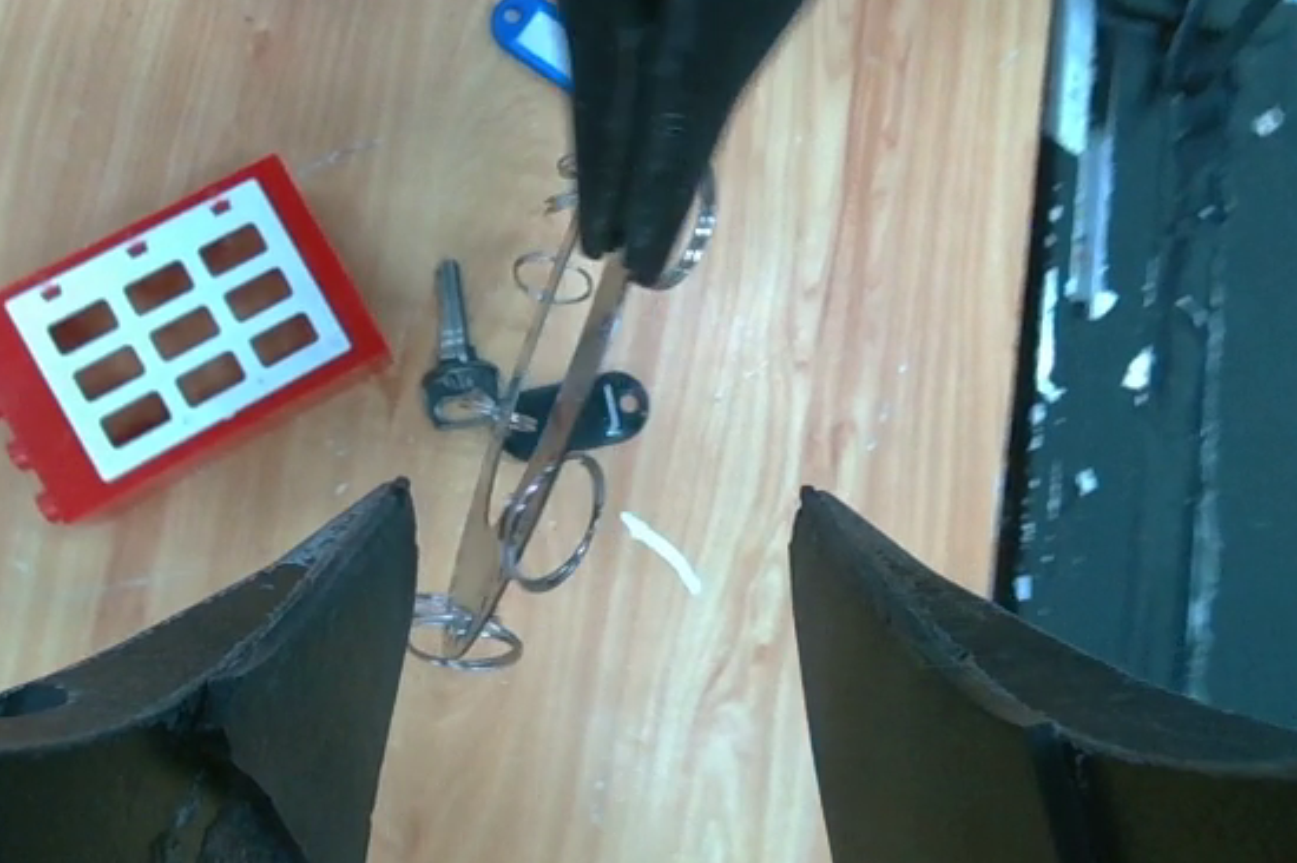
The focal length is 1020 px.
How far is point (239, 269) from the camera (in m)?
0.276
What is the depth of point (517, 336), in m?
0.320
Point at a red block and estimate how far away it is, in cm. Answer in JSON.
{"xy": [194, 326], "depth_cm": 27.3}
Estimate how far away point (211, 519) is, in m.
0.300
